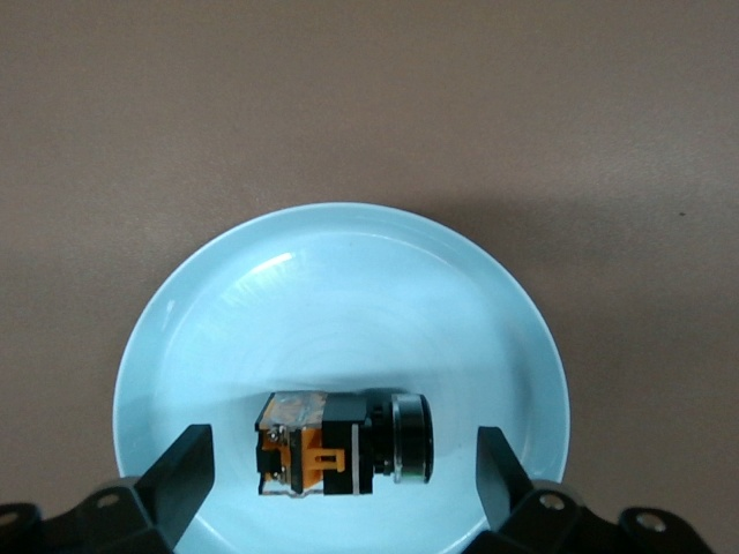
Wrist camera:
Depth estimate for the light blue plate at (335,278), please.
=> 18.7 centimeters
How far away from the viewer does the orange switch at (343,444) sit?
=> 16.5 centimeters
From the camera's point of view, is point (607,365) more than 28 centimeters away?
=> no
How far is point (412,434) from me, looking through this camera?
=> 17.0 centimeters
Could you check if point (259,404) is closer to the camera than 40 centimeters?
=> yes
